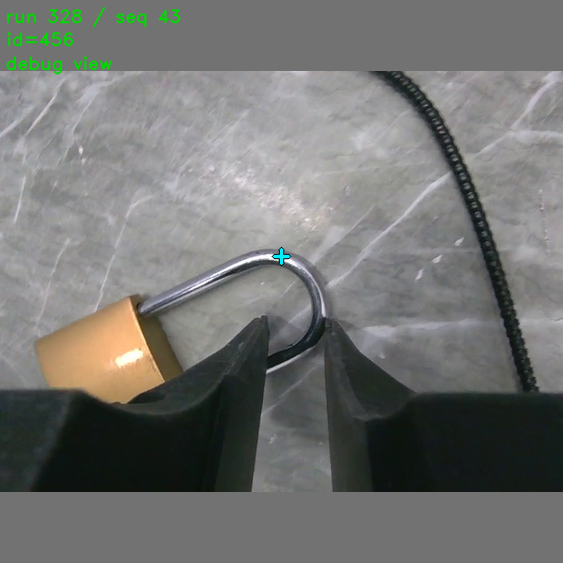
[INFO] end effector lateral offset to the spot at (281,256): left: 0.005 m
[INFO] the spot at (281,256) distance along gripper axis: 0.022 m
